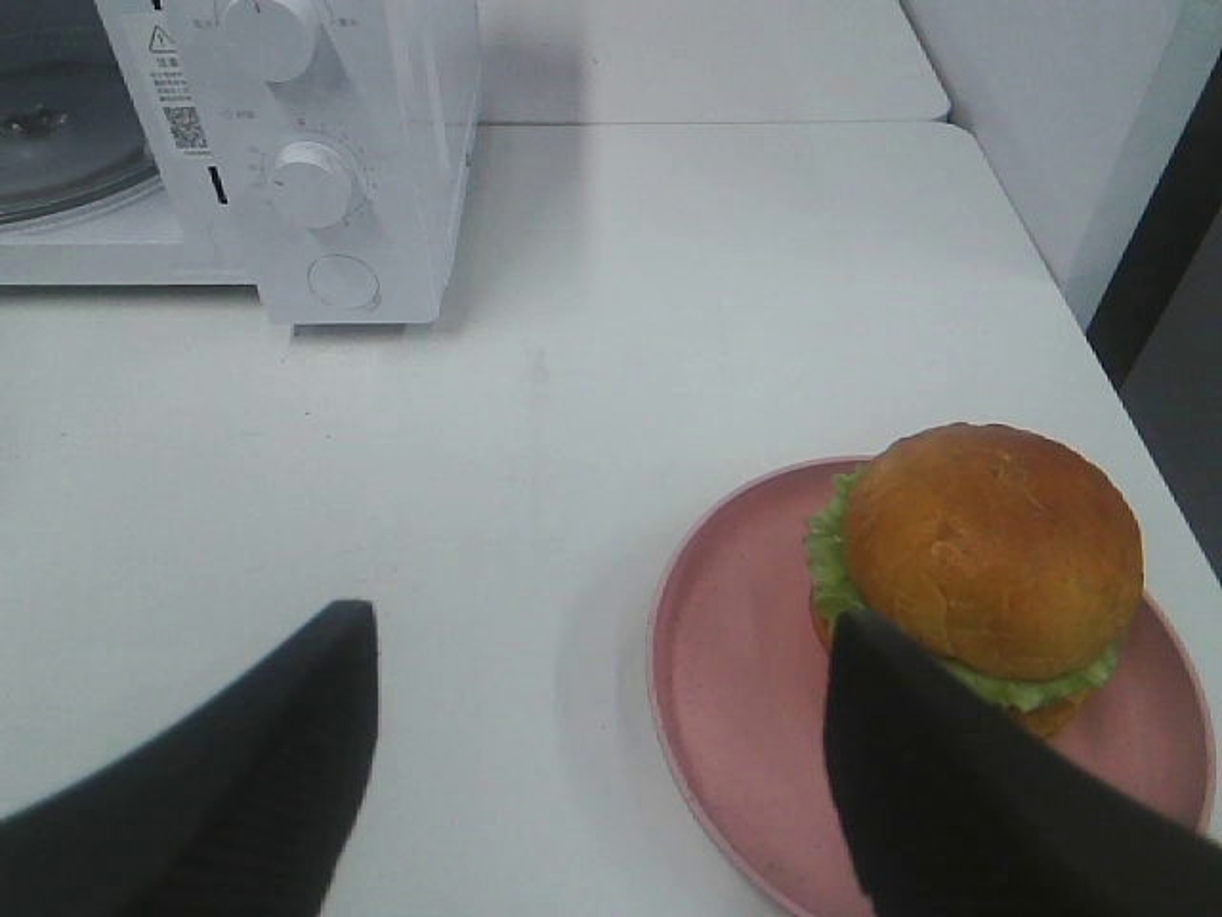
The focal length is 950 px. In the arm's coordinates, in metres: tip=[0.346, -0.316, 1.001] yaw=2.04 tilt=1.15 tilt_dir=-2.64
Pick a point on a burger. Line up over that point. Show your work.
Burger: pixel (984, 543)
Where the gripper would land: below the picture
Gap right in the picture ≈ 0.112 m
Gap up in the picture ≈ 0.123 m
Picture right, in the arm's axes = (cos(yaw), sin(yaw)) = (cos(2.04), sin(2.04)) = (-0.452, 0.892)
Picture up, in the arm's axes = (-sin(yaw), cos(yaw)) = (-0.892, -0.452)
Move = gap right · picture right + gap up · picture up = 0.112 · (-0.452, 0.892) + 0.123 · (-0.892, -0.452) = (-0.160, 0.044) m
New position = tip + move = (0.346, -0.316) + (-0.160, 0.044) = (0.186, -0.272) m
Length of the move = √((-0.160)² + 0.044²) = 0.166 m
Lined up before moving (within 0.02 m)? 0.166 ≥ 0.02, so no
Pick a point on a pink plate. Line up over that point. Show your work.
Pink plate: pixel (734, 667)
Where the gripper would land: below the picture
Gap right in the picture ≈ 0.036 m
Gap up in the picture ≈ 0.127 m
Picture right, in the arm's axes = (cos(yaw), sin(yaw)) = (cos(2.04), sin(2.04)) = (-0.452, 0.892)
Picture up, in the arm's axes = (-sin(yaw), cos(yaw)) = (-0.892, -0.452)
Move = gap right · picture right + gap up · picture up = 0.036 · (-0.452, 0.892) + 0.127 · (-0.892, -0.452) = (-0.130, -0.025) m
New position = tip + move = (0.346, -0.316) + (-0.130, -0.025) = (0.216, -0.341) m
Length of the move = √((-0.130)² + (-0.025)²) = 0.132 m
Lined up before moving (within 0.02 m)? 0.132 ≥ 0.02, so no
